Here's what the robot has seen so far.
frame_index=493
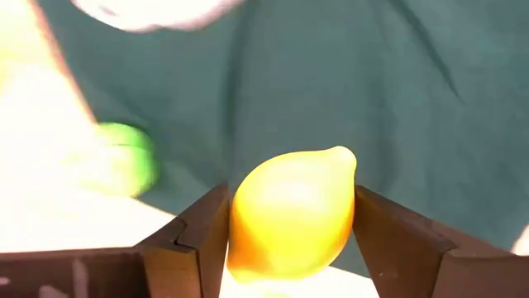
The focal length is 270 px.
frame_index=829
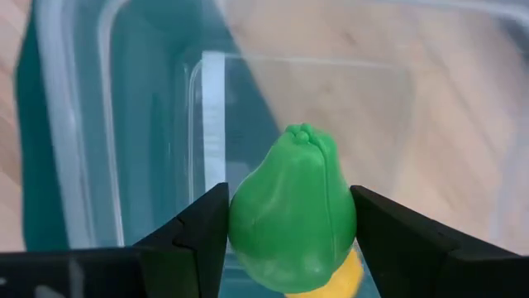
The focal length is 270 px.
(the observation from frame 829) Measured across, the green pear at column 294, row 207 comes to 4 centimeters.
